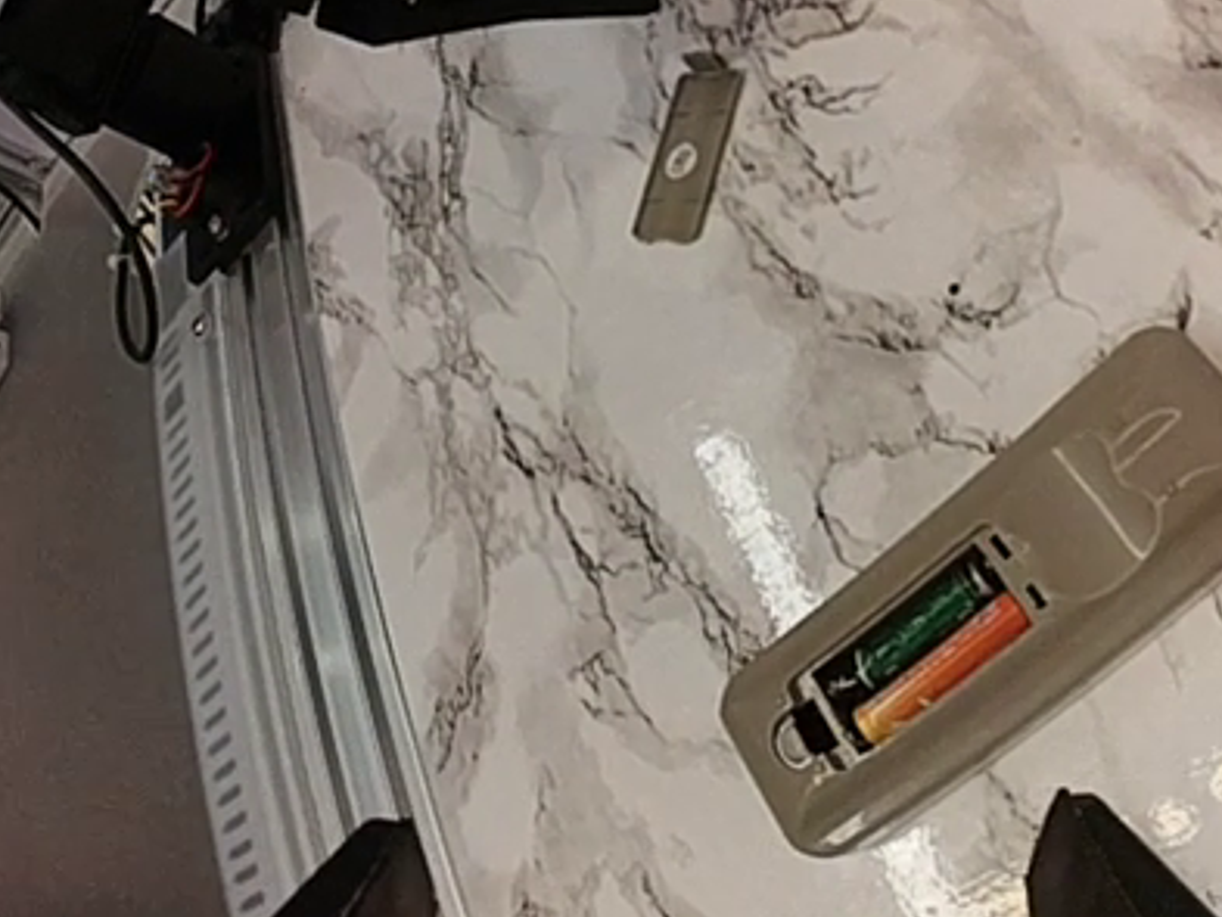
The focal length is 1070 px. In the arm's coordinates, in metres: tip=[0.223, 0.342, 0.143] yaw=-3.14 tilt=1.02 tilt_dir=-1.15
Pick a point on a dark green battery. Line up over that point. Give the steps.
Dark green battery: pixel (931, 617)
Spot straight below the gripper: (1083, 804)
Offset right in the picture ≈ -0.024 m
Offset up in the picture ≈ 0.041 m
Picture right, in the arm's axes = (cos(yaw), sin(yaw)) = (cos(-3.14), sin(-3.14)) = (-1.000, -0.002)
Picture up, in the arm's axes = (-sin(yaw), cos(yaw)) = (0.002, -1.000)
Move = offset right · picture right + offset up · picture up = -0.024 · (-1.000, -0.002) + 0.041 · (0.002, -1.000) = (0.024, -0.041) m
New position = tip + move = (0.223, 0.342) + (0.024, -0.041) = (0.247, 0.301) m
Distance to move = √(0.024² + (-0.041)²) = 0.048 m
Lined up already (within 0.02 m)? 0.048 ≥ 0.02, so no
